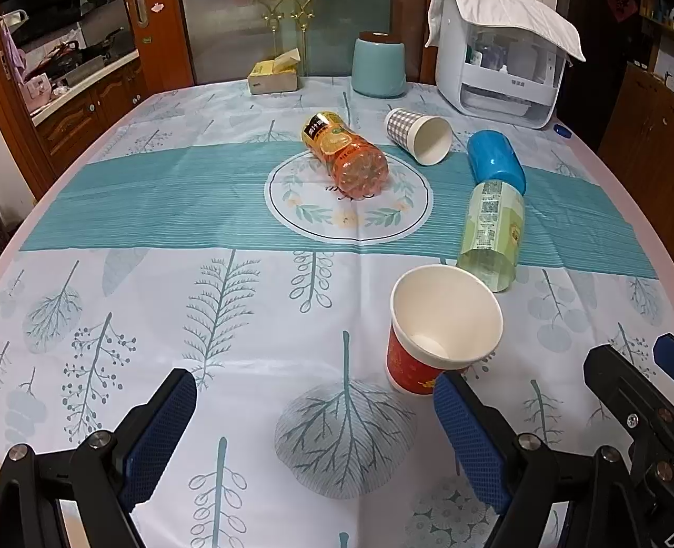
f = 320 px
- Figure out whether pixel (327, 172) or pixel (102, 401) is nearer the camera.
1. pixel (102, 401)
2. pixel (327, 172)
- 1
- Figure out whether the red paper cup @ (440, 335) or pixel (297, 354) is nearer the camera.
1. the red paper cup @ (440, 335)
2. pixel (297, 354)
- 1
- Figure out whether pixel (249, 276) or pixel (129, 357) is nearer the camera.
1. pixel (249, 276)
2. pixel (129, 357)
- 2
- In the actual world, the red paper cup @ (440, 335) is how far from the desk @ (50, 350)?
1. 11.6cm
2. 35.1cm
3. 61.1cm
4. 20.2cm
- 2
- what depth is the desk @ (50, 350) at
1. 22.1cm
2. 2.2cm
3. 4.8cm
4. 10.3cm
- 1
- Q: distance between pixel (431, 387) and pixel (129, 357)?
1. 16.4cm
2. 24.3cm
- 2
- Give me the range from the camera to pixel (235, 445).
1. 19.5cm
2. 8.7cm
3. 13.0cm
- 1
